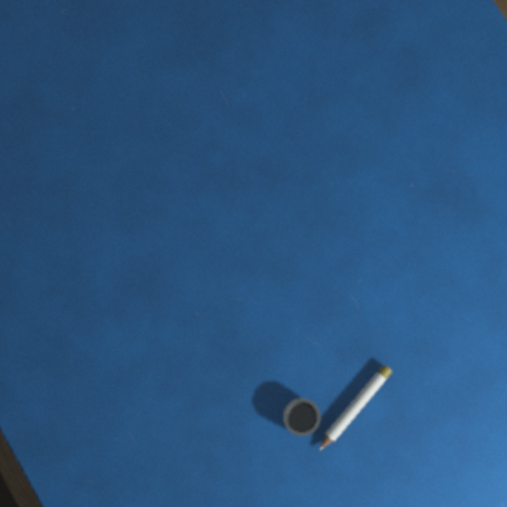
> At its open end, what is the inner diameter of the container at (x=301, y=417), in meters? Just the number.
0.03
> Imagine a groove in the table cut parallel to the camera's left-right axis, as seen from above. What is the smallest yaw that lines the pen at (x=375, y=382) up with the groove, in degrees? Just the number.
49
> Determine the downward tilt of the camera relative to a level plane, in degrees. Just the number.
76
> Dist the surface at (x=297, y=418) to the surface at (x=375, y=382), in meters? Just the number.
0.08
